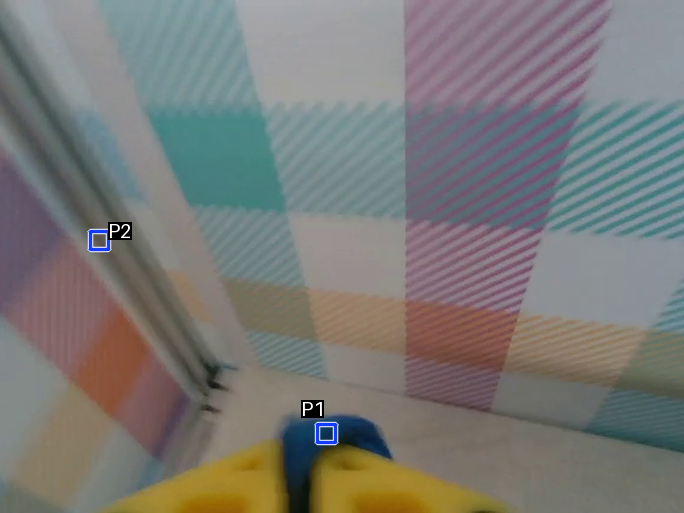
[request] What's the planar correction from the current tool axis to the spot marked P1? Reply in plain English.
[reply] Move 0.005 m right and 0.013 m up to align with the spot marked P1.
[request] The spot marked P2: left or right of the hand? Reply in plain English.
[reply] Pretty sure it's left.
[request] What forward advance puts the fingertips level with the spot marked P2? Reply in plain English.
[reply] About 0.317 m.
